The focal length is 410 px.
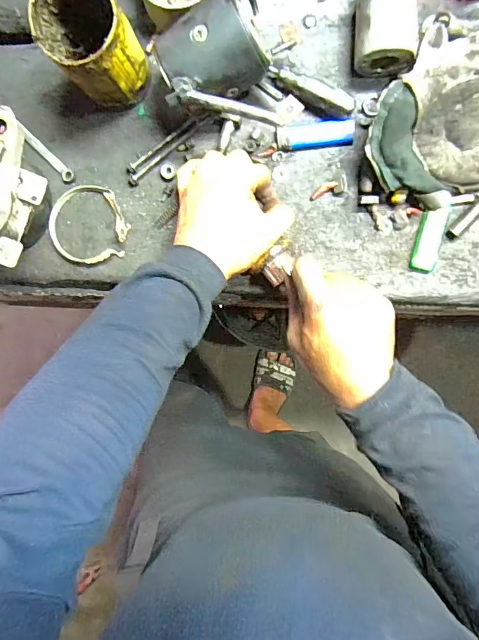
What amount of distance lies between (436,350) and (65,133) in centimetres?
111.2

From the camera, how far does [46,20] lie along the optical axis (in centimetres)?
34.7

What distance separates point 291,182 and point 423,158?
0.415 feet

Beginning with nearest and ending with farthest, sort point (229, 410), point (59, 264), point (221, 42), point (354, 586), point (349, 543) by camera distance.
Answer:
point (354, 586)
point (349, 543)
point (221, 42)
point (59, 264)
point (229, 410)

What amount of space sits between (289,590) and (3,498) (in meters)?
0.174

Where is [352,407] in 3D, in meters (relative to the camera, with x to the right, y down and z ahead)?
(0.092, 0.071, 0.345)

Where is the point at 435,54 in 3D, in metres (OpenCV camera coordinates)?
(0.173, -0.236, 0.369)

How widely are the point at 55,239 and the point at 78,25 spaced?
0.210 metres

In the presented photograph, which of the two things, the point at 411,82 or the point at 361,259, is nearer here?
the point at 411,82

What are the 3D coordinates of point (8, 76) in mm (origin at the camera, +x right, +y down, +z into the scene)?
(-257, -271, 437)

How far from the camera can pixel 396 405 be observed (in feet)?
1.103

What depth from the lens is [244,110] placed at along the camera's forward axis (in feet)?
1.207

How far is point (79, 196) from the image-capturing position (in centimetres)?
44.7

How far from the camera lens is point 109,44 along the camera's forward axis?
0.330m

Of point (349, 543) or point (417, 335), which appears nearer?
point (349, 543)

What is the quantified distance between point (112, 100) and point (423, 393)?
0.407 metres

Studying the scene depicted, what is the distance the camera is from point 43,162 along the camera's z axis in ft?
1.438

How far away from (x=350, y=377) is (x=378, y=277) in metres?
0.148

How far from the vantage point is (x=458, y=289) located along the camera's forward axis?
43.6cm

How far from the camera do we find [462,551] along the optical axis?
29.9 centimetres

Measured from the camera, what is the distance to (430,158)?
39.8 centimetres

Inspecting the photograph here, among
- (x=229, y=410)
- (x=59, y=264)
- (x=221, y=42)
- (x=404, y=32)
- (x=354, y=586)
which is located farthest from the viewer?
(x=229, y=410)
